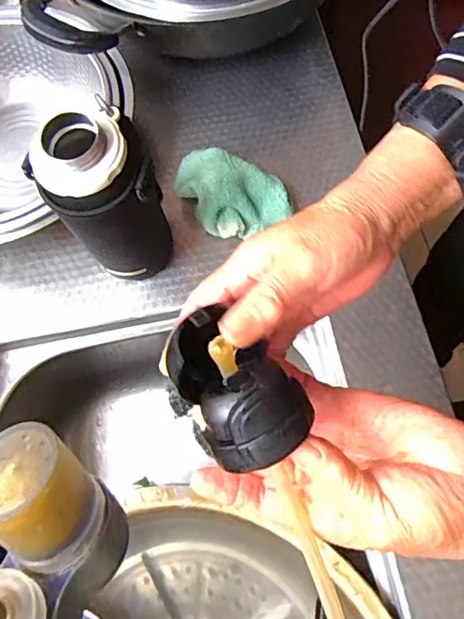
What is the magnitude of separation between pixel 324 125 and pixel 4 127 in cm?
36.1

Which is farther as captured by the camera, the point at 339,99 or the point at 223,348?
the point at 339,99

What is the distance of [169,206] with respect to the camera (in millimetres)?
550

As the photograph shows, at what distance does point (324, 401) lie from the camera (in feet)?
1.100

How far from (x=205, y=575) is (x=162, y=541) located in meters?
0.053

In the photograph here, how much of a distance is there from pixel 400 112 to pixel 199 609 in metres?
0.488

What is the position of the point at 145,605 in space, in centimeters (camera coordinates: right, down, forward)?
(-8.3, 26.8, 55.8)

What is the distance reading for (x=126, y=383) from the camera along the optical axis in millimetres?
666

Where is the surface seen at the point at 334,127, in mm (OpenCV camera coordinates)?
(114, -205, 558)

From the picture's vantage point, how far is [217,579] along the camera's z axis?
1.873ft

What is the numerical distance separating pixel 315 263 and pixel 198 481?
0.459 ft

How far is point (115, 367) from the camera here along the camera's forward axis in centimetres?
64.8

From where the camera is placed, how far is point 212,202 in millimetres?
498

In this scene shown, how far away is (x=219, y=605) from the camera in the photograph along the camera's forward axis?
0.564 m

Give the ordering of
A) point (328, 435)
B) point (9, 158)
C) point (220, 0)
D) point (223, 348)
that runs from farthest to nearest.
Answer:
point (9, 158)
point (220, 0)
point (328, 435)
point (223, 348)

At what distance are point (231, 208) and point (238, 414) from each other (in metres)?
0.284

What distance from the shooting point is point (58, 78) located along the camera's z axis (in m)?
0.545

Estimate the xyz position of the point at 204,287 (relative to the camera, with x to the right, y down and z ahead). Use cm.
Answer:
(-1.6, -1.6, 31.4)

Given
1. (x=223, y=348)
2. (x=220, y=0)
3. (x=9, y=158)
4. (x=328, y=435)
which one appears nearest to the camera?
(x=223, y=348)

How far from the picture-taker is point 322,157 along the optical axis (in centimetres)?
54.5

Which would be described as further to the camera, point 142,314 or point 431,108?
point 142,314

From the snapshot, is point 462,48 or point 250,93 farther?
point 250,93

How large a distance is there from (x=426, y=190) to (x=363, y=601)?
33.6cm
